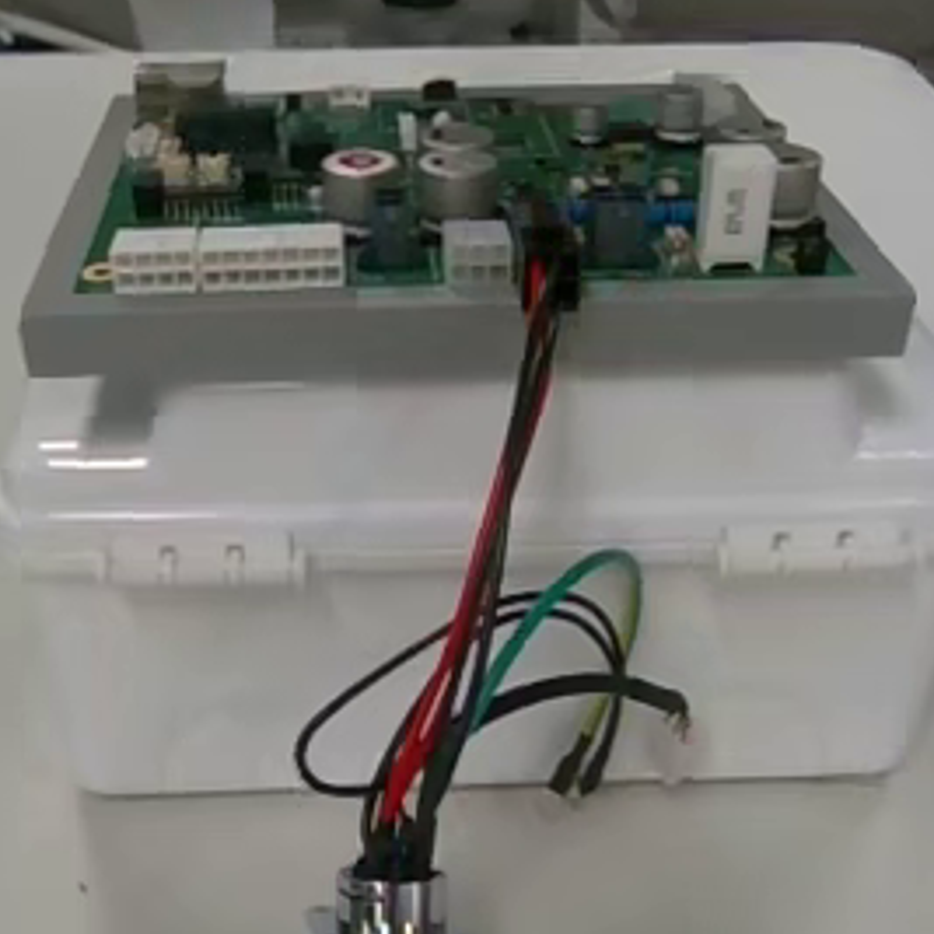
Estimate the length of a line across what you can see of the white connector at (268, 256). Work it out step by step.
Physical size ~ 3.2 cm
Edges: (196, 259), (343, 254)
Apparent size = sqrt((343 - 196)**2 + (259 - 254)**2) = 147 px
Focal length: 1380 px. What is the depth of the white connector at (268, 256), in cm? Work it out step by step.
Distance from the camera = focal length * physical size / apparent size = 1380 * 3.2 / 147 = 30.0 cm
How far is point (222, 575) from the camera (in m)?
0.33
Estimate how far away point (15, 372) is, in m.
0.61
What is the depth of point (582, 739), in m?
0.37
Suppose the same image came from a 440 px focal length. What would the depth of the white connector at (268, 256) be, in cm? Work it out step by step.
Distance from the camera = focal length * physical size / apparent size = 440 * 3.2 / 147 = 9.6 cm
